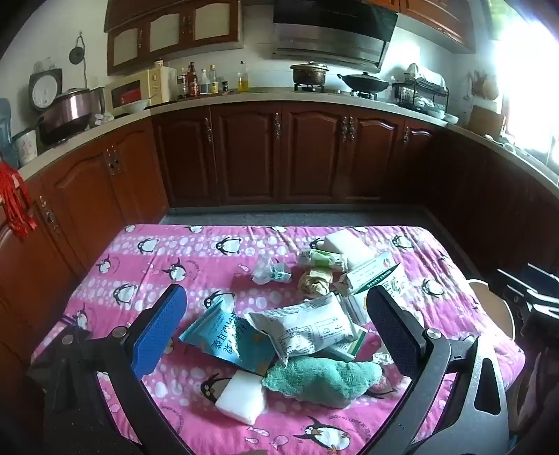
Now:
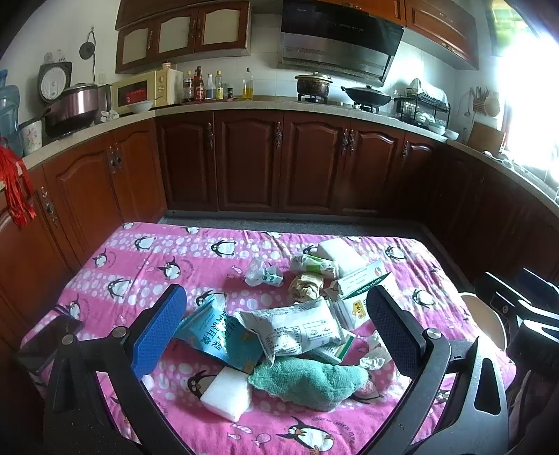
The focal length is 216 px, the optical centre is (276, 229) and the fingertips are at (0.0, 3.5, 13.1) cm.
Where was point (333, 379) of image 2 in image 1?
[347, 377]
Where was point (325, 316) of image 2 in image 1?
[336, 313]
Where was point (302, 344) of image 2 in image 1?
[314, 343]
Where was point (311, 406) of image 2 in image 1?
[326, 404]
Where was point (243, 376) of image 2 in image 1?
[257, 379]
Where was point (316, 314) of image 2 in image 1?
[327, 311]
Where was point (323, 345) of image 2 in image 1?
[336, 343]
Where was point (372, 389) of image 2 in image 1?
[386, 383]
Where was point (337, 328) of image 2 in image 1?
[349, 324]
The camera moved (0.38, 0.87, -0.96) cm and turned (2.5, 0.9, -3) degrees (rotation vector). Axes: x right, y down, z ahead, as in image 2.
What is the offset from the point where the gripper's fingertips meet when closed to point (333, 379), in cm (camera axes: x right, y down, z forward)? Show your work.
Match in image 1: (347, 377)
Lens distortion: too large to triangulate
Depth by eye ≈ 18.7 cm
Right of the camera ≈ 6.2 cm
Down from the camera ≈ 16.3 cm
Offset = (right, down, depth) - fingertips = (6.2, 16.3, 18.7) - (0.0, 3.5, 13.1) = (6.2, 12.8, 5.6) cm
Would the fingertips close on that exact spot? no
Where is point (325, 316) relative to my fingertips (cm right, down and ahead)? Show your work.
Match in image 1: (336, 313)
Lens distortion: small
With the camera's turn undone = (336, 313) rotated by (-2.5, -0.9, 3) degrees = (329, 327)
Disparity in y = 327 - 316 = 11 px
Pixels from centre = 327 - 229 = 98 px
Depth = (focal length × move down - pixels from centre × move ahead) / disparity = (216 × 0.87 - 98 × (-0.96)) / 11 = (187.92 - (-94.08)) / 11 = 282 / 11 = 25.6 cm
Right of the camera ≈ 6.3 cm
Down from the camera ≈ 11.2 cm
Offset = (right, down, depth) - fingertips = (6.3, 11.2, 25.6) - (0.0, 3.5, 13.1) = (6.3, 7.7, 12.5) cm
Would the fingertips close on that exact spot? no
